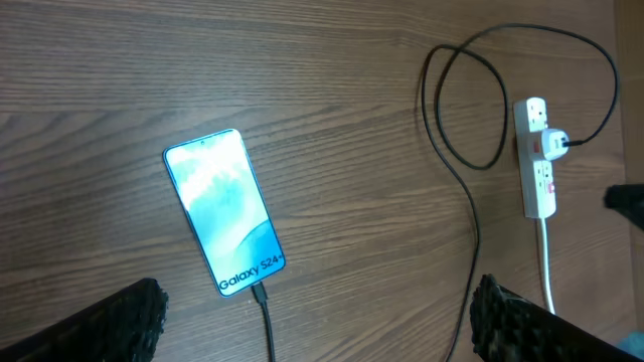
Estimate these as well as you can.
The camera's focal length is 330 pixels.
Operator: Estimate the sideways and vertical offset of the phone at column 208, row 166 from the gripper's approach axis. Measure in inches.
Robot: left: 4.4 and down: 2.2
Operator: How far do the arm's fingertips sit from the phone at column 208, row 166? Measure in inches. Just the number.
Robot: 10.0
